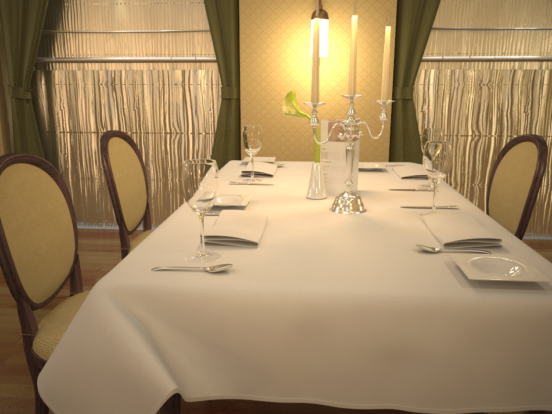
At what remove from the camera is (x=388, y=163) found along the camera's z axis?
2.63m

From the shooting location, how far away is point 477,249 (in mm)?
1280

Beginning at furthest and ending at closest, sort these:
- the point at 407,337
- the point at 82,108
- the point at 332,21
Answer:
1. the point at 82,108
2. the point at 332,21
3. the point at 407,337

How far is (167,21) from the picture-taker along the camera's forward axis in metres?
3.85

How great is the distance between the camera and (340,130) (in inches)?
72.0

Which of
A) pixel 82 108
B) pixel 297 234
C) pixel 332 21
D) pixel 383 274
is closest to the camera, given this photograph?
pixel 383 274

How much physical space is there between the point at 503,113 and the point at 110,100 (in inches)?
117

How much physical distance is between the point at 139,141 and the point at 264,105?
107 cm

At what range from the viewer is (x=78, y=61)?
12.8 feet

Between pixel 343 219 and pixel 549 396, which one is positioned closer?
pixel 549 396

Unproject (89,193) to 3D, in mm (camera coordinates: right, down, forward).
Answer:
(-1514, -108, 4158)

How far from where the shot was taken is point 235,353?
1.05m

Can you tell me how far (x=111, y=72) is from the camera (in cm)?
394

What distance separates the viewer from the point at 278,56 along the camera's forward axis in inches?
143

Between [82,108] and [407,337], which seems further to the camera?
[82,108]

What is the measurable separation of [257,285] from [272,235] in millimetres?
352

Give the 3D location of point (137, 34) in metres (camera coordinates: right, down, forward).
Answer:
(-1.05, -1.31, 3.89)

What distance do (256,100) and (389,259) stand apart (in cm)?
270

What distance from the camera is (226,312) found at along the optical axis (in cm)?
103

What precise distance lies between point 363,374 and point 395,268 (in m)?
0.25

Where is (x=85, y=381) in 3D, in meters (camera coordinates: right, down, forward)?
(-0.38, 0.35, 1.02)

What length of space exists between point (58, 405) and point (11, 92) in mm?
3419

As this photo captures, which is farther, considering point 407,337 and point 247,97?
point 247,97
